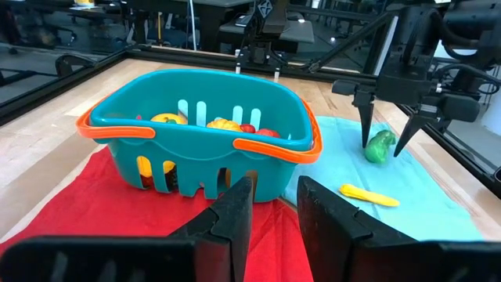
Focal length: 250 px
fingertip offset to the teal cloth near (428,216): 0.201 m to the right, 0.130 m down, 0.158 m forward
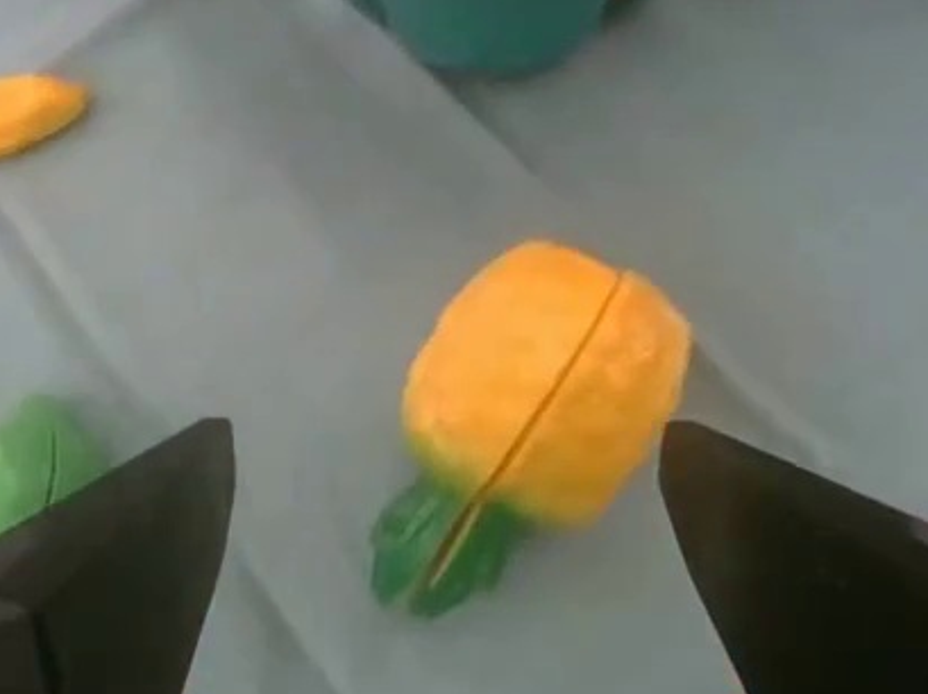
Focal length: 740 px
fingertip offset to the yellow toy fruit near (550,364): 0.016 m to the right, 0.005 m up, 0.022 m forward
